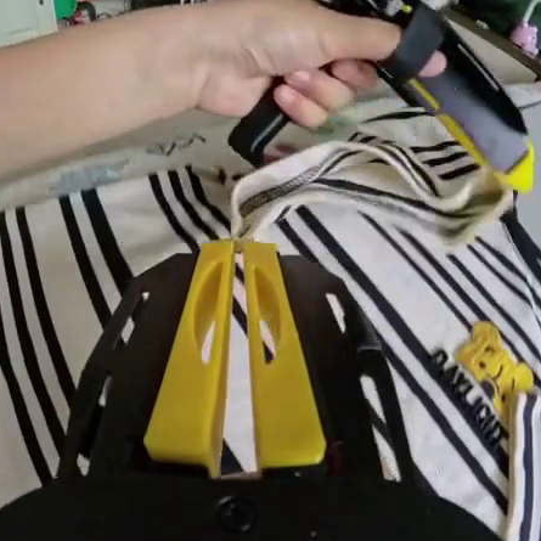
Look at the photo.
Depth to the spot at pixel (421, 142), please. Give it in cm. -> 40.4 centimeters
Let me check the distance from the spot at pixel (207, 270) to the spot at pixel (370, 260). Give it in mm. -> 195 millimeters
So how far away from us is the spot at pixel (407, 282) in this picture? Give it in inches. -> 10.4 inches
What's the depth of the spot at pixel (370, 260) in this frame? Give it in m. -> 0.270 meters
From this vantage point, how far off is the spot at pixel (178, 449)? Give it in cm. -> 5.9 centimeters
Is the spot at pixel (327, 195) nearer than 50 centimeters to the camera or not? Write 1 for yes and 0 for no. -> 1
